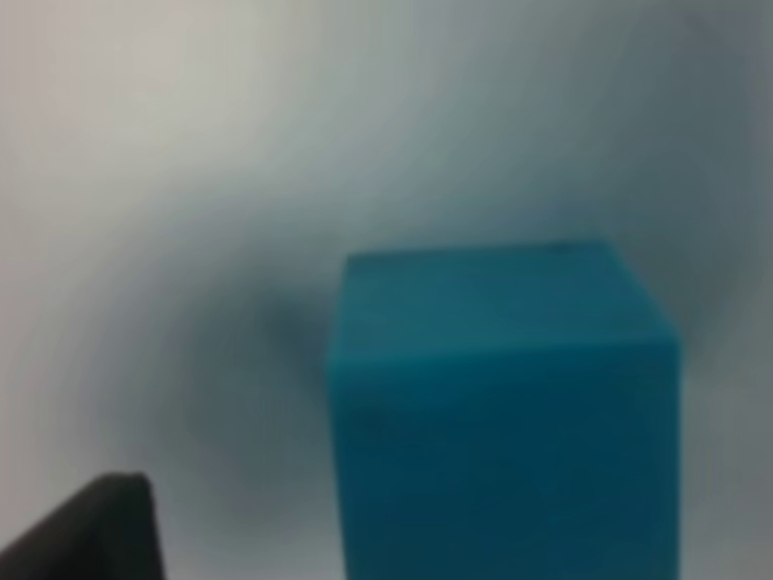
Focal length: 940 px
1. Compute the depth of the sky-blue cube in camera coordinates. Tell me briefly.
I'd say 0.105m.
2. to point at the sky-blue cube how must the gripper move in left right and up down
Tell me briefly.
Shift it 0.002m right and 0.017m up.
